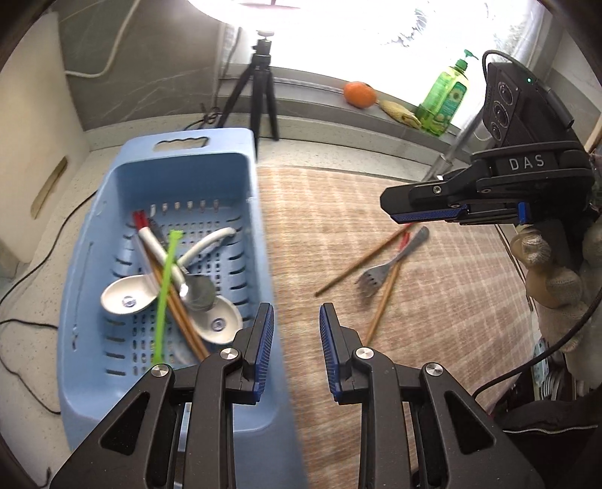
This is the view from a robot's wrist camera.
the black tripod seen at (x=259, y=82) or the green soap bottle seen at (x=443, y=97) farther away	the green soap bottle
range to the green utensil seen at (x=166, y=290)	19 centimeters
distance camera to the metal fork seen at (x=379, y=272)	25 centimeters
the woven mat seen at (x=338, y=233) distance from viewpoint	27 centimeters
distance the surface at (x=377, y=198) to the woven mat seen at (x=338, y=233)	11 centimeters
